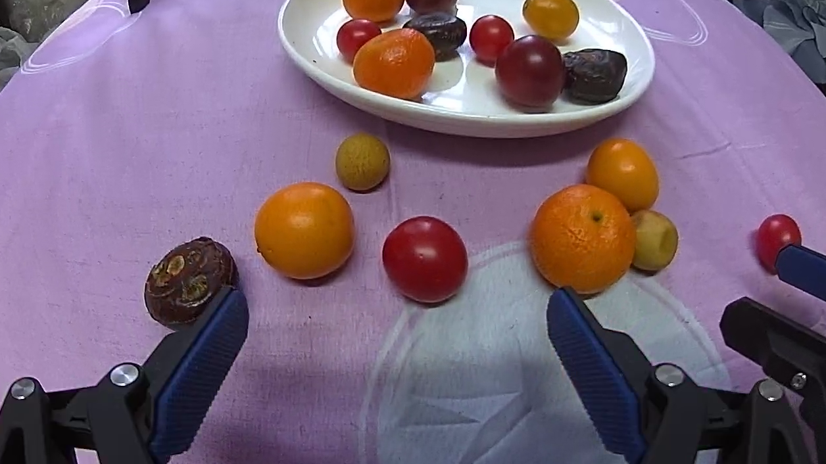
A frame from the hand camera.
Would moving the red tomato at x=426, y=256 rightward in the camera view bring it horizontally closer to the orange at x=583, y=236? yes
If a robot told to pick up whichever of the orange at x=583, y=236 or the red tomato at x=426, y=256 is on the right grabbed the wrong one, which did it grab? the red tomato
